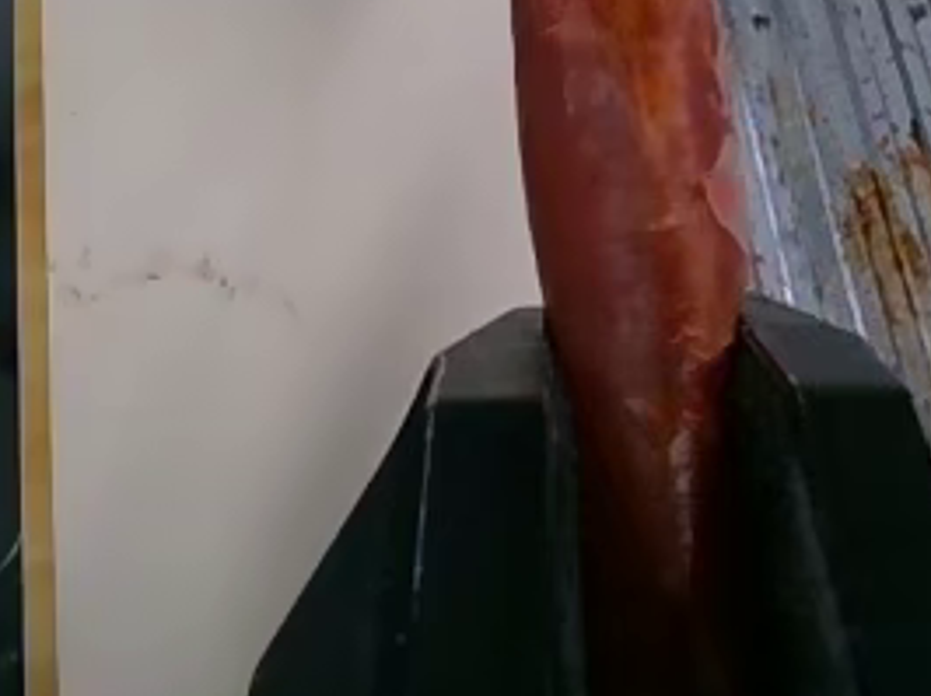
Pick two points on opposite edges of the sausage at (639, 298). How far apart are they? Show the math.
Real span ~ 1.2 cm
Edges: (547, 309), (742, 287)
Apparent span = sqrt((742 - 547)**2 + (309 - 287)**2) = 196 px
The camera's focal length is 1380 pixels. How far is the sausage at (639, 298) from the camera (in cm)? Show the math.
Distance from the camera = focal length * real span / apparent span = 1380 * 1.2 / 196 = 8.4 cm
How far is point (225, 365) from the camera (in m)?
0.258
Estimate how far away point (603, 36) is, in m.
0.093
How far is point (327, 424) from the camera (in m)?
0.253
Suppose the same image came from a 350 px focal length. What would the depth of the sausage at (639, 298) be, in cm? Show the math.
Distance from the camera = focal length * real span / apparent span = 350 * 1.2 / 196 = 2.1 cm
